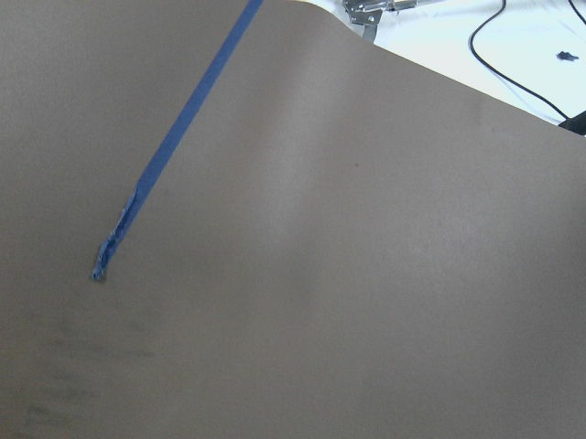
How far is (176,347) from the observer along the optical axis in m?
0.233

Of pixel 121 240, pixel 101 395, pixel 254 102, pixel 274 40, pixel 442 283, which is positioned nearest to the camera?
pixel 101 395

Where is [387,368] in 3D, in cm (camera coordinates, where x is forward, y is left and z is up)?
(25.1, -5.6, -8.6)

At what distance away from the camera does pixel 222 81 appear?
308 millimetres

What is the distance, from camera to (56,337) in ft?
0.735

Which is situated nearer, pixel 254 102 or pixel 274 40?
pixel 254 102

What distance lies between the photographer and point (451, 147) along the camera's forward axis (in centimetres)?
32.5

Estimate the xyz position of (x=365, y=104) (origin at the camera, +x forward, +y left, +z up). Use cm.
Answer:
(32.5, -5.5, 9.0)

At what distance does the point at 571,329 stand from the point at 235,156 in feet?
0.834

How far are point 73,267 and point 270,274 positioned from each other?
112 mm

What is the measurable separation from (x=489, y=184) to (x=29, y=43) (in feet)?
1.122

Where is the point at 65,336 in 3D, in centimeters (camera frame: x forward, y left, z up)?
(22.5, 12.1, -6.1)

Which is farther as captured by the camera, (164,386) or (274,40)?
(274,40)

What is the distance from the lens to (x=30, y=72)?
0.925ft

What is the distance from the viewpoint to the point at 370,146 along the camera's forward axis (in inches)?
12.24

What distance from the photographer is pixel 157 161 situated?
0.274 metres

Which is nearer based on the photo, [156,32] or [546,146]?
[156,32]

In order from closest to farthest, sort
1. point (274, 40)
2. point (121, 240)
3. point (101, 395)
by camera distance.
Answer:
point (101, 395), point (121, 240), point (274, 40)

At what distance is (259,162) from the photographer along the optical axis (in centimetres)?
28.8

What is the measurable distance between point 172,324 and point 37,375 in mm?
70

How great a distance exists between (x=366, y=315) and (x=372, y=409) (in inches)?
2.07

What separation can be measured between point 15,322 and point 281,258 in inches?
5.84

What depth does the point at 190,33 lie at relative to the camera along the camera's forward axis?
0.320 metres
